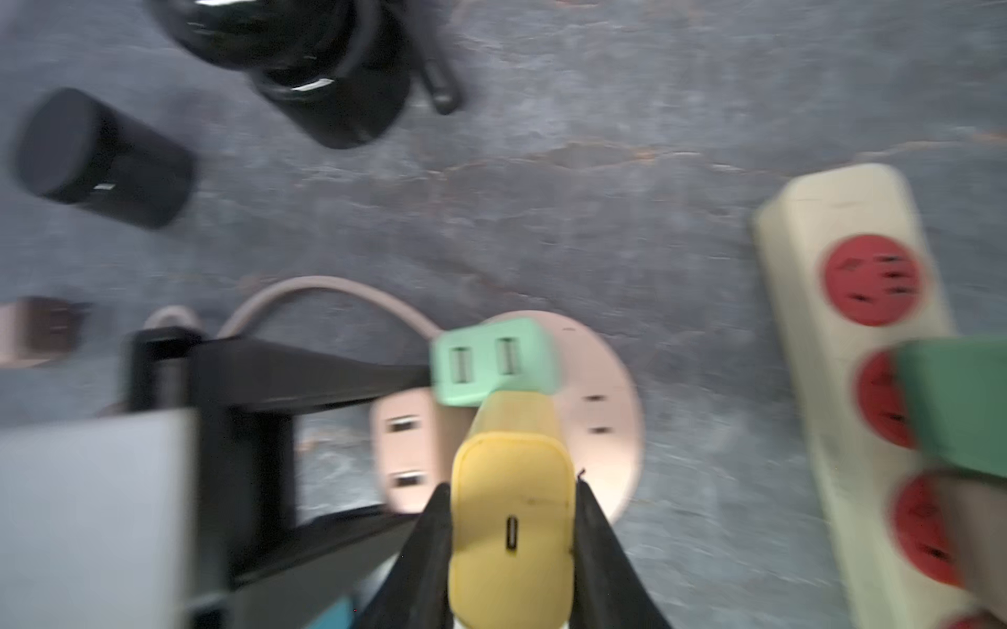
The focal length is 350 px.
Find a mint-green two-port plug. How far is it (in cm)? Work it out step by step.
Pixel: (491, 357)
Edge pixels: (432, 372), (556, 352)
Apparent size = √((556 − 432)² + (372 − 352)²) = 126 px
Physical size ≈ 4.9 cm
Distance = focal length × physical size ÷ apparent size = 350 × 4.9 ÷ 126 = 13.6 cm
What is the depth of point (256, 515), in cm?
11.4
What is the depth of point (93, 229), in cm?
28.4
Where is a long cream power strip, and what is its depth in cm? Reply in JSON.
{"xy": [847, 263], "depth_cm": 15.1}
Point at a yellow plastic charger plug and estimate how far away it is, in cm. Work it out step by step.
Pixel: (512, 473)
Edge pixels: (451, 509), (574, 511)
Apparent size = √((574 − 451)² + (511 − 509)²) = 123 px
Physical size ≈ 2.8 cm
Distance = focal length × physical size ÷ apparent size = 350 × 2.8 ÷ 123 = 8.0 cm
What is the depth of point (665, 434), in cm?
18.2
